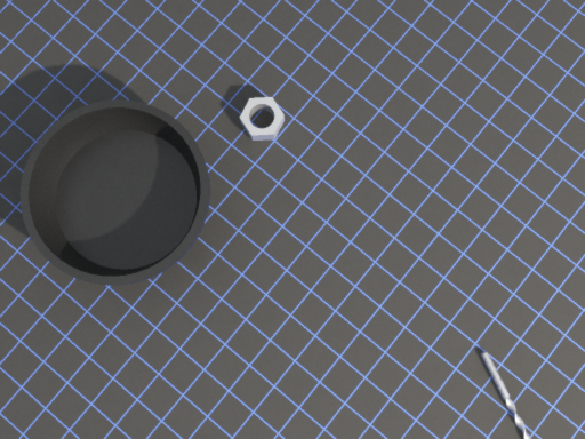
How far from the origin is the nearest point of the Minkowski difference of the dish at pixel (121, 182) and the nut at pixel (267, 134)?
1.1 inches
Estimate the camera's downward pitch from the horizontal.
81 degrees
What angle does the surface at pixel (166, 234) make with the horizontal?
0 degrees
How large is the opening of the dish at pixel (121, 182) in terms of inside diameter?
3.1 inches
